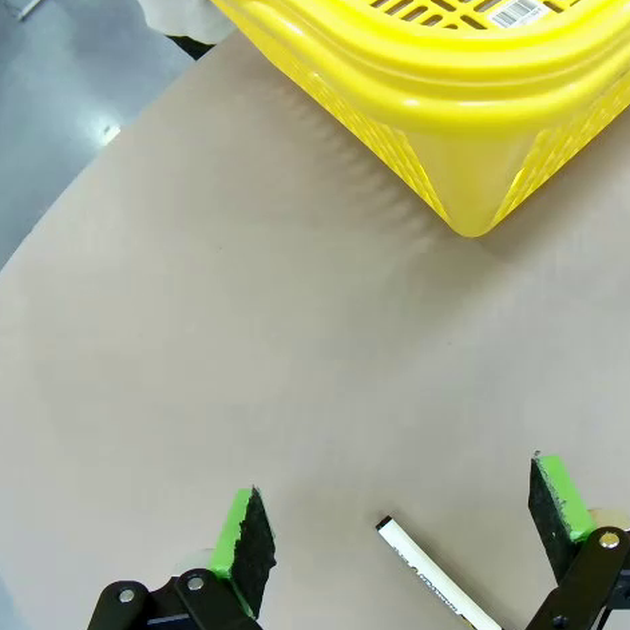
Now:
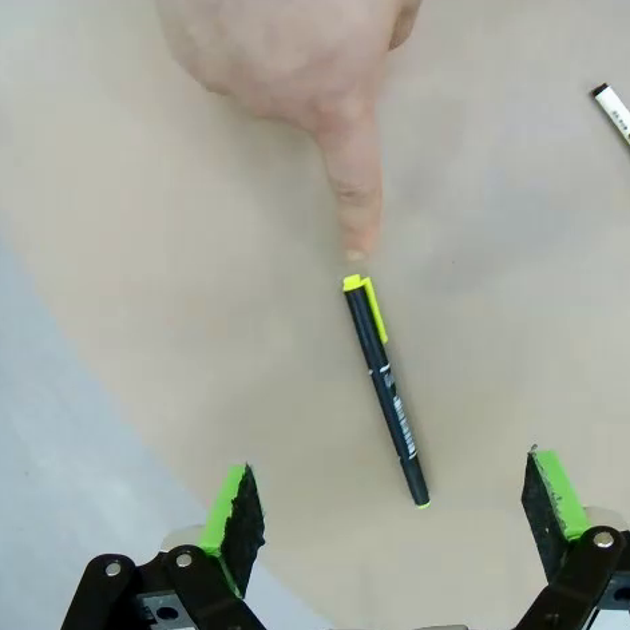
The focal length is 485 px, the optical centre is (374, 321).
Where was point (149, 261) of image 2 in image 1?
[60, 579]
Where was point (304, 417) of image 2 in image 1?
out of view
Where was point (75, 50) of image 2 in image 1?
[7, 402]
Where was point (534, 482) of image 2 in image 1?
on the gripper
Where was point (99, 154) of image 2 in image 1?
[26, 493]
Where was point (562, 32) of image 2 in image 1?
[348, 447]
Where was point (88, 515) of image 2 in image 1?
out of view
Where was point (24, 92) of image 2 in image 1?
out of view
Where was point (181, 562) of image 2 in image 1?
on the gripper
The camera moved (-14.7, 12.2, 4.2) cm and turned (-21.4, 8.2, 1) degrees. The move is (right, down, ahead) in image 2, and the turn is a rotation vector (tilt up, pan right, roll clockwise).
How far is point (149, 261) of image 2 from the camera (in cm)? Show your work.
In image 1: (60, 579)
Lens distortion: too large to triangulate
Depth ~ 23.9 cm
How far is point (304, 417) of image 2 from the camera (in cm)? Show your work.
In image 1: out of view, so can't triangulate
Depth ~ 25.6 cm
